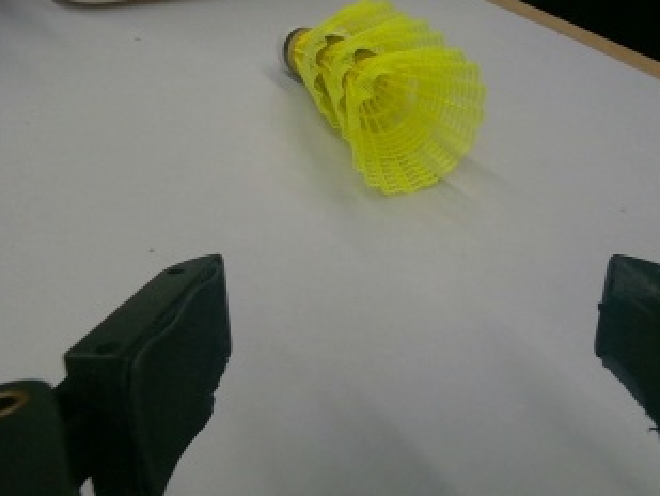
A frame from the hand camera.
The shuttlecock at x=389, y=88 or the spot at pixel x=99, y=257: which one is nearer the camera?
the spot at pixel x=99, y=257
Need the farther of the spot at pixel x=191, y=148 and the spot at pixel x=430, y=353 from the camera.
the spot at pixel x=191, y=148
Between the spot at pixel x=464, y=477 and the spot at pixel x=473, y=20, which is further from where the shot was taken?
the spot at pixel x=473, y=20
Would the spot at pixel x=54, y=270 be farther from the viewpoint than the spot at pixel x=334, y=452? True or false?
true
